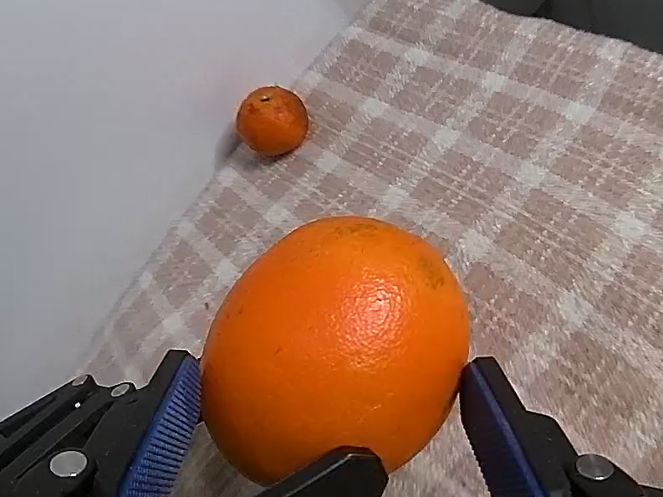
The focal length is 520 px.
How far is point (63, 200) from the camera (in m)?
0.256
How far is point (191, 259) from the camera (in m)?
0.279
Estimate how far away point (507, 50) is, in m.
0.236
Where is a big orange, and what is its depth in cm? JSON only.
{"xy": [338, 340], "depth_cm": 10.3}
